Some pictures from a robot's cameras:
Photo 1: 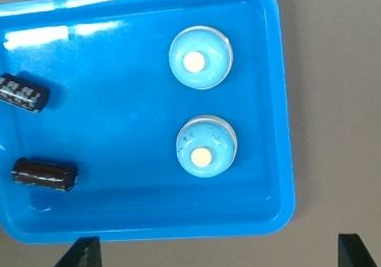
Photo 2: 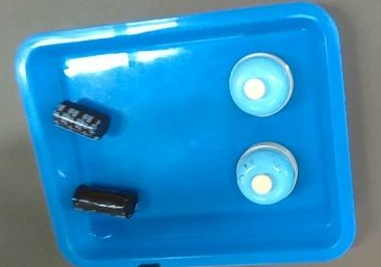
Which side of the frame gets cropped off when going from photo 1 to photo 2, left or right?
right
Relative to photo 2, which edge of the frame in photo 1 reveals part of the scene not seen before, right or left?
right
